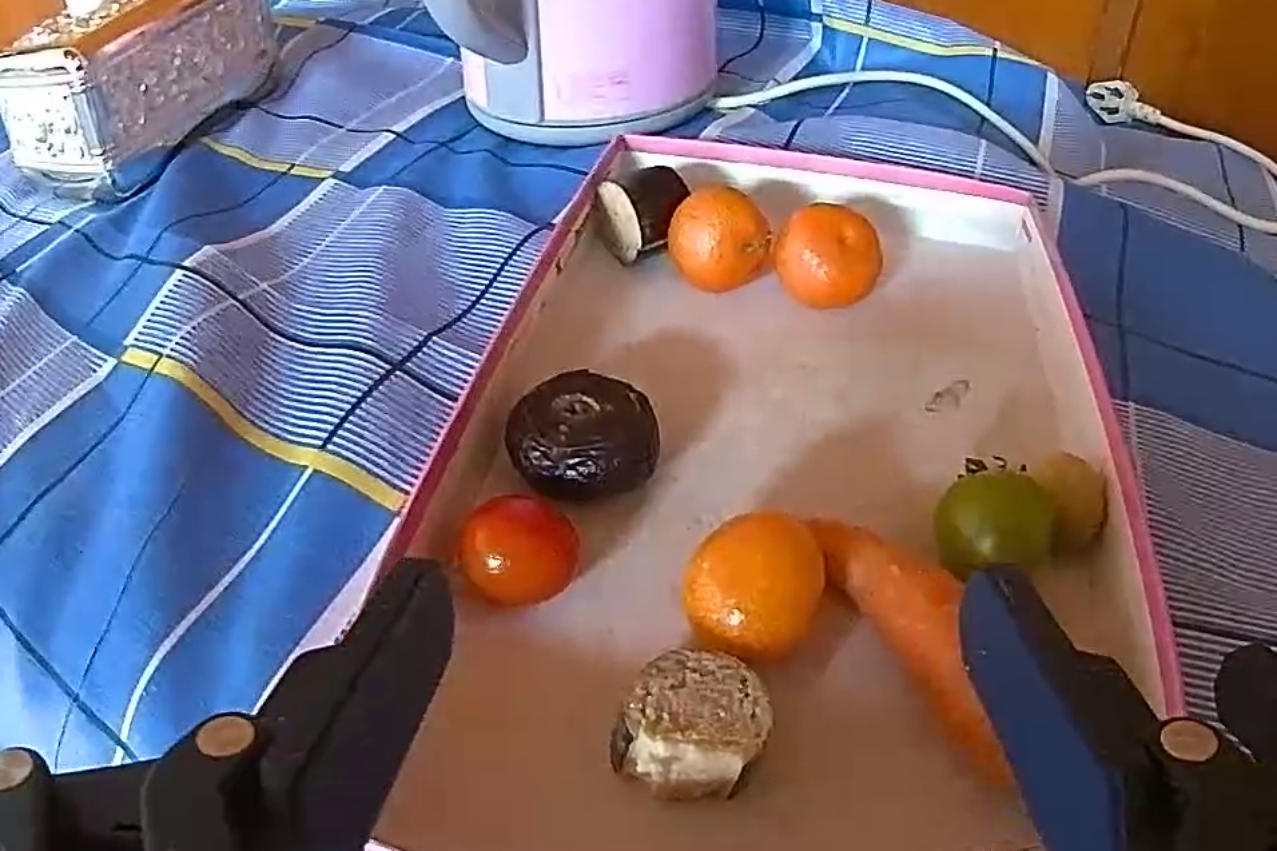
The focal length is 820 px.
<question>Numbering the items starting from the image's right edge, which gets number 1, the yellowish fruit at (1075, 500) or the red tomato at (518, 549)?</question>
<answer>The yellowish fruit.</answer>
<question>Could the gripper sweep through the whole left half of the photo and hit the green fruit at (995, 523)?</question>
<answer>No.</answer>
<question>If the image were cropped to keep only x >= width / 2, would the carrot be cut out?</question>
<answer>No.</answer>
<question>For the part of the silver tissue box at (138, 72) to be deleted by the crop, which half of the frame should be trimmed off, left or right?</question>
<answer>Left.</answer>
